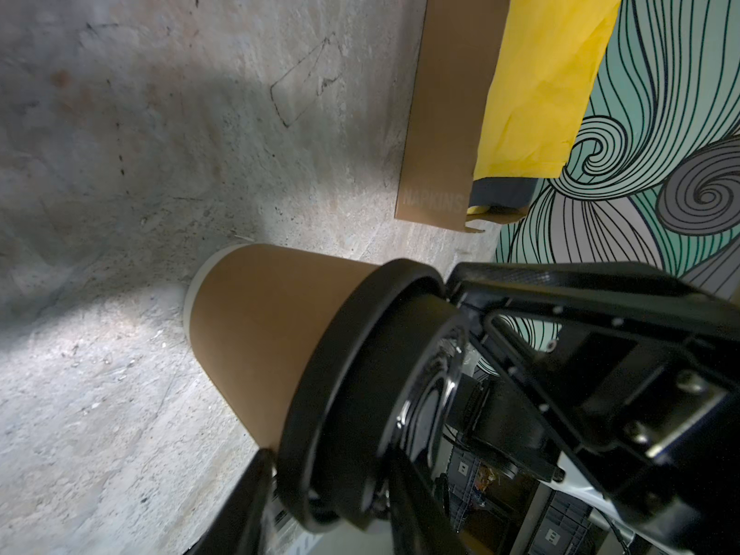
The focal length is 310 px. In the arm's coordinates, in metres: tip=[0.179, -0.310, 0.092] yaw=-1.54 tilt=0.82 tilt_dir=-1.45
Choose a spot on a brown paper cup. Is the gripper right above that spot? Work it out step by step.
Brown paper cup: pixel (268, 295)
Spot straight below the gripper: (321, 465)
Offset right in the picture ≈ 0.009 m, after correcting for the viewing angle (in raw pixels, the point is left of the landing spot)
Offset up in the picture ≈ 0.040 m
Picture right, in the arm's axes = (cos(yaw), sin(yaw)) = (cos(-1.54), sin(-1.54)) = (0.031, -1.000)
Picture up, in the arm's axes = (-sin(yaw), cos(yaw)) = (1.000, 0.031)
Move = offset right × picture right + offset up × picture up = 0.009 × (0.031, -1.000) + 0.040 × (1.000, 0.031) = (0.040, -0.008) m
Goal = tip + move = (0.179, -0.310) + (0.040, -0.008) = (0.219, -0.318) m
Distance to move = √(0.040² + (-0.008)²) = 0.041 m
Lined up (within 0.02 m)? 0.041 ≥ 0.02, so no
